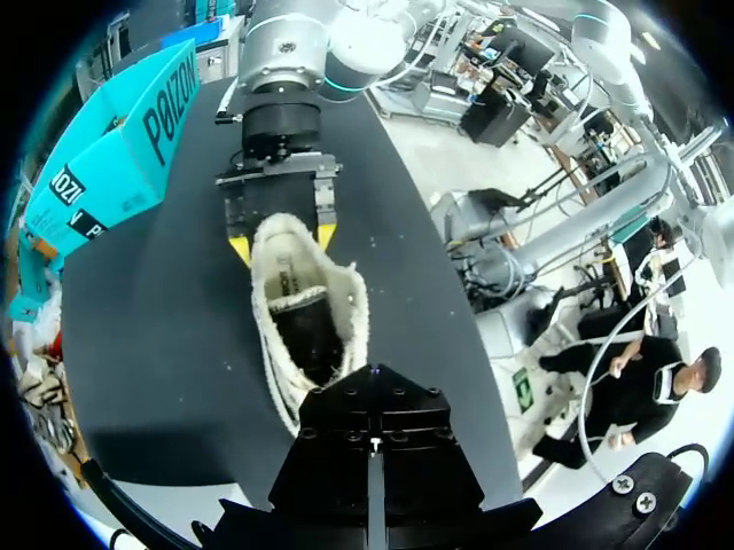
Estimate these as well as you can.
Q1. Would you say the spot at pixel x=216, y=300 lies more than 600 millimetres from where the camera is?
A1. no

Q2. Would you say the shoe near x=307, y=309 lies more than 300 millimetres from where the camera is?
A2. no

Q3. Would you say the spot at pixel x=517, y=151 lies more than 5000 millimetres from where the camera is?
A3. no

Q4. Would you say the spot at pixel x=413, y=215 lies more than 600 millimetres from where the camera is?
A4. no

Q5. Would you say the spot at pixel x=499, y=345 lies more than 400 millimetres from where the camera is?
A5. yes

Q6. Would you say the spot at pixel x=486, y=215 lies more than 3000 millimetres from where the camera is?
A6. no

